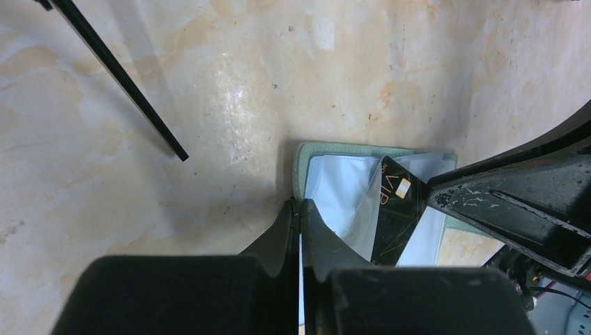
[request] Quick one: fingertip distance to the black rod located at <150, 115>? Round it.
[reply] approx. 8 cm
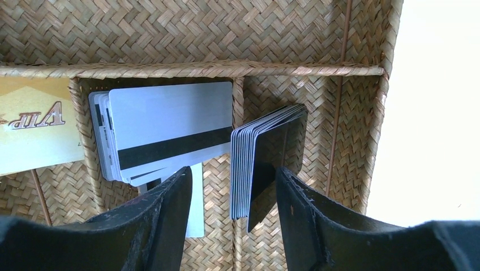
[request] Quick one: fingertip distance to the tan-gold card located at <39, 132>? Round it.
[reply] approx. 13 cm
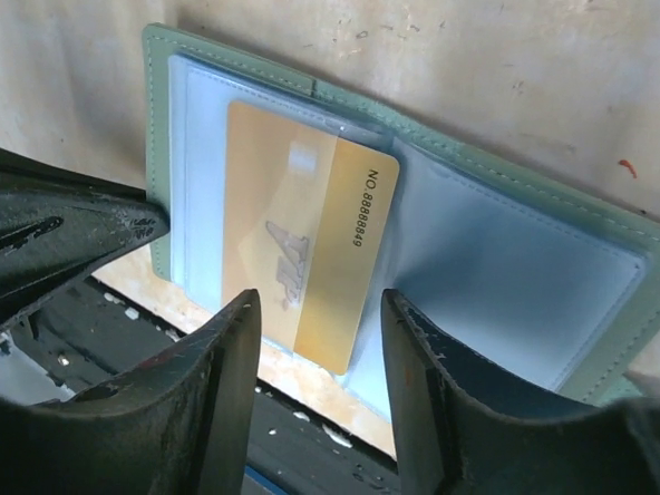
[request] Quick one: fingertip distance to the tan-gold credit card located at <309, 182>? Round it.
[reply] approx. 4 cm
